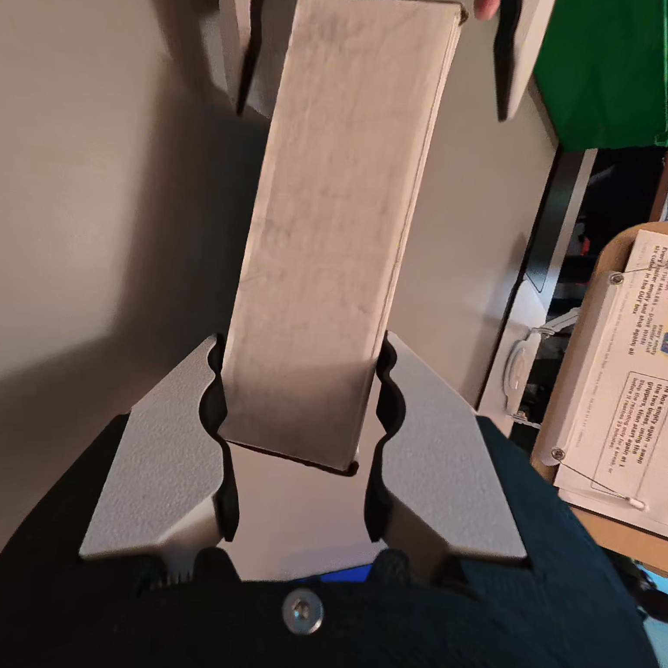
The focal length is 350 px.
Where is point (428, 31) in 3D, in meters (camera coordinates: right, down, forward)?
(0.028, -0.092, 0.120)

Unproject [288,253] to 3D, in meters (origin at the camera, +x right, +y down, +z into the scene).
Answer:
(-0.016, -0.026, 0.118)

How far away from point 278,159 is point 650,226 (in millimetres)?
460

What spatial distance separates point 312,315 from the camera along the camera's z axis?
11.7cm

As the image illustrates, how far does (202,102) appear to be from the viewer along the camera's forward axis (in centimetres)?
16.7

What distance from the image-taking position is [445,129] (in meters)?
0.32

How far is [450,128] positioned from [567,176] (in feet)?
1.14

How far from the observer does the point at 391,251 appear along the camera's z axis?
0.12 meters

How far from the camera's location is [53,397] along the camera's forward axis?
0.13 metres

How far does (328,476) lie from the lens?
27.5 cm

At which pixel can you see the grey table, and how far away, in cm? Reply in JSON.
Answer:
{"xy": [20, 175], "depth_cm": 12.1}

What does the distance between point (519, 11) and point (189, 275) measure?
0.16 metres

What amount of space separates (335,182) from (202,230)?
0.09 m

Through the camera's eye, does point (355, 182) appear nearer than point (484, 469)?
No

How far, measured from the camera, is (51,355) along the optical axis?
13.2 centimetres

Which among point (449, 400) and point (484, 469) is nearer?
point (484, 469)

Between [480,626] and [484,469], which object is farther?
[484,469]

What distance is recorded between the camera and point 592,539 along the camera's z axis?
64 mm

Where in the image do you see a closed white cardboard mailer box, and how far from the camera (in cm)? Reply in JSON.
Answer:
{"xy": [332, 229], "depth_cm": 11.8}
